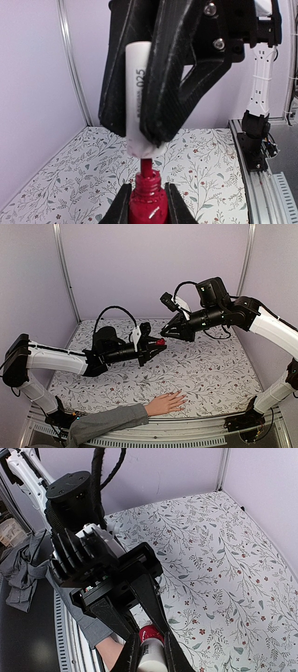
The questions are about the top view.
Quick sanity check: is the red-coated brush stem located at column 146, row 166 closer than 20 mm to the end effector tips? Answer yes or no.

no

